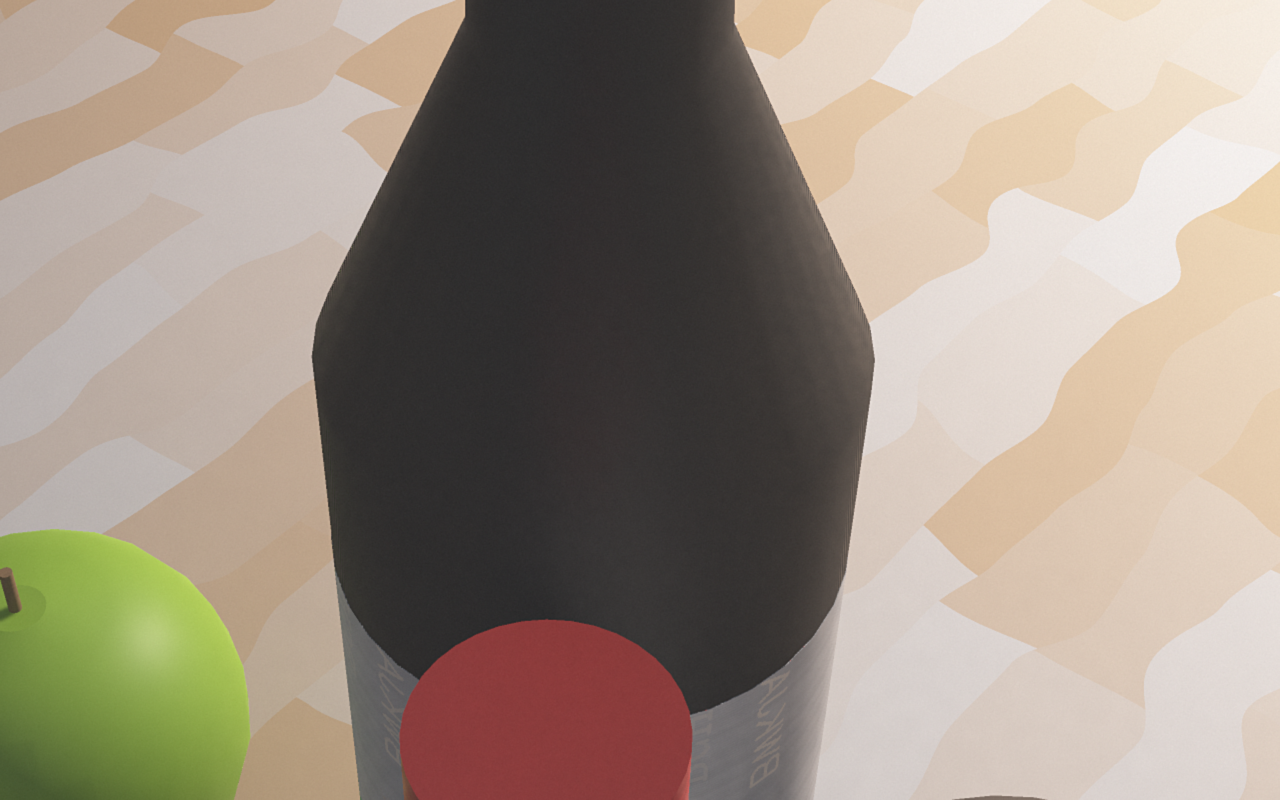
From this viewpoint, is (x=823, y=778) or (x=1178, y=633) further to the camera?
(x=1178, y=633)

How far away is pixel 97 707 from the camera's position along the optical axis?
1.279 ft

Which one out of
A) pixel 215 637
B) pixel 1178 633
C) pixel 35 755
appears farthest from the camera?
pixel 1178 633

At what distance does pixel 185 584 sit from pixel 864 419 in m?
0.189

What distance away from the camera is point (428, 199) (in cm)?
25.5

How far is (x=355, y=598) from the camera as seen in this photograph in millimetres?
296

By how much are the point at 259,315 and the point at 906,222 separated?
0.597ft

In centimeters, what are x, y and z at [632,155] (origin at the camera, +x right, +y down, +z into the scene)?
(-0.1, -2.8, 24.3)

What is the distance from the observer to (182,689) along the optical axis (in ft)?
1.317

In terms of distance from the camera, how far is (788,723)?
307 mm

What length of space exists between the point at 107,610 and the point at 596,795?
0.694ft

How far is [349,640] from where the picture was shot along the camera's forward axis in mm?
308

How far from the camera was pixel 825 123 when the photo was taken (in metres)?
0.632

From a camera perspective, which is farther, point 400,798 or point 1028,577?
point 1028,577

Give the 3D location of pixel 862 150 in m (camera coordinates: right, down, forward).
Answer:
(0.065, -0.073, 0.623)

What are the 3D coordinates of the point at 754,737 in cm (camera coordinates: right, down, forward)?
(1.6, 4.8, 30.1)

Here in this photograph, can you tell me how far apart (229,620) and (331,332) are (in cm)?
22.7

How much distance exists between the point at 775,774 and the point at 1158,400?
0.884ft

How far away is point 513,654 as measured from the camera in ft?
0.737

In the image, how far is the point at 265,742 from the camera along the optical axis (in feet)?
1.529

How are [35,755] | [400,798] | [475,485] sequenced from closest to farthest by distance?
1. [475,485]
2. [400,798]
3. [35,755]

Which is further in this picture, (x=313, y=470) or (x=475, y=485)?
(x=313, y=470)

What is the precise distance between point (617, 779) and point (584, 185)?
0.229 ft
